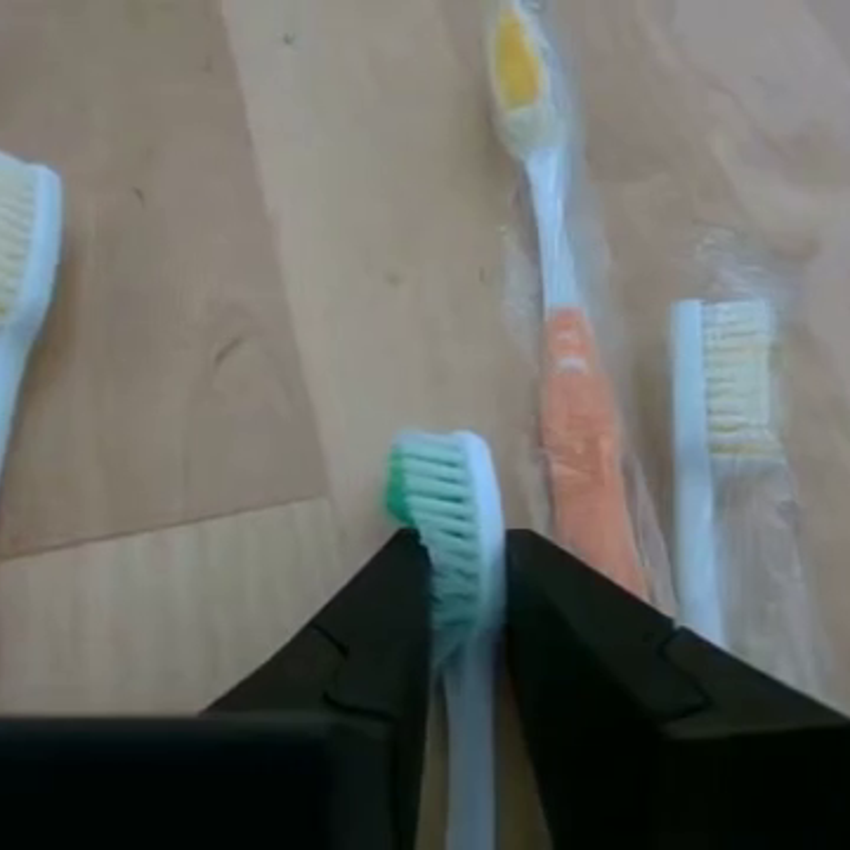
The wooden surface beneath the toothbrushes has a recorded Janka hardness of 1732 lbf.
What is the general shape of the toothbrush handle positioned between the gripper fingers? The handle is long, narrow and roughly straight.
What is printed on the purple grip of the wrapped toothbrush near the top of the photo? The grip of that wrapped toothbrush is orange, not purple, and no legible print can be seen on it.
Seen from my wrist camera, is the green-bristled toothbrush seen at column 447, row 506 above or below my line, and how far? Up 0.5 centimeters.
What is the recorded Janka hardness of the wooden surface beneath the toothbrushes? The recorded Janka hardness of the wooden surface is 1732 lbf.
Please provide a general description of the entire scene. Several toothbrushes are spread out on a wooden surface, and some of them are enclosed in clear plastic wrapping. In the foreground, two dark gripper fingers are positioned on either side of one of the toothbrushes.
